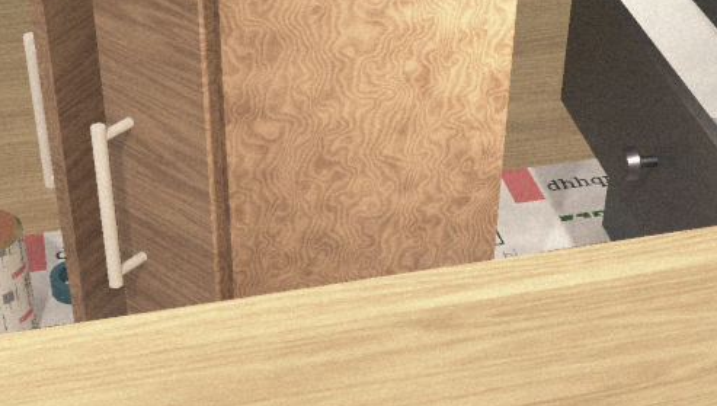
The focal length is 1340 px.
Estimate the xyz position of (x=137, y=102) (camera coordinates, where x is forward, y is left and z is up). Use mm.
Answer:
(994, 163, 74)

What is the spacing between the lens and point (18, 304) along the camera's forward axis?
1.23 meters

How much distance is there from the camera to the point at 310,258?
1.06 meters

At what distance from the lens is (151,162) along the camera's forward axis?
1.02 metres

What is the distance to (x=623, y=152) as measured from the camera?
3.503 ft

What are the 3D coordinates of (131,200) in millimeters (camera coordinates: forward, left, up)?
(1062, 178, 3)

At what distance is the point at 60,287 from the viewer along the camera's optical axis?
1296 millimetres

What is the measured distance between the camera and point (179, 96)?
37.61 inches

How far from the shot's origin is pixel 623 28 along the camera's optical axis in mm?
1111

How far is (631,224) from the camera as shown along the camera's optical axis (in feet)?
4.31

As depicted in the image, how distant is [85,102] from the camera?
111.4 cm

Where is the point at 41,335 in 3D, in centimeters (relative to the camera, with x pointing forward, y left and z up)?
(44.9, 10.4, -4.3)
